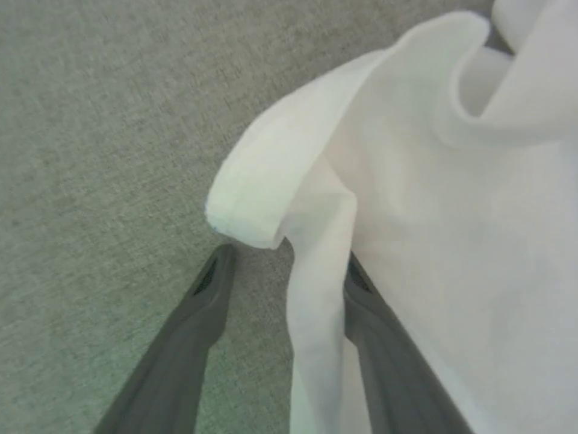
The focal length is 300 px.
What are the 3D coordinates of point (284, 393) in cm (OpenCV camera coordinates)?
(-0.2, 5.9, 10.1)

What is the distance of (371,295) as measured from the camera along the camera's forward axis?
8.1 centimetres

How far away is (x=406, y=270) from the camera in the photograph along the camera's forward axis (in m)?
0.098

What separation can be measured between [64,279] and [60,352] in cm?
2.4

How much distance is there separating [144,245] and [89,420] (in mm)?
60

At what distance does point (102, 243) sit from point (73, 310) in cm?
2.4

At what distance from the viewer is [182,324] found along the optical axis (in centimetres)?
7.1

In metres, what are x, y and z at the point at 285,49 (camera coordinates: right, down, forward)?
(-0.001, -0.060, 0.103)

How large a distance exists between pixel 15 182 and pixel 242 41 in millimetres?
92

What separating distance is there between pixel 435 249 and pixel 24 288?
137mm

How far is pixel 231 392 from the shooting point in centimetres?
9.9

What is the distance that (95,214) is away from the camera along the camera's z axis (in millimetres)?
98

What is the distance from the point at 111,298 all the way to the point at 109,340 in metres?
0.014

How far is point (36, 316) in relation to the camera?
0.097 metres

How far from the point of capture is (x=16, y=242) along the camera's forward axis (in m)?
0.097

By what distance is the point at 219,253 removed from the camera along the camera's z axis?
93 mm

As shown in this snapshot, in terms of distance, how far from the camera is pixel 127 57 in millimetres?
101

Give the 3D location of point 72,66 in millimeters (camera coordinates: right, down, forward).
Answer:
(-76, -53, 101)
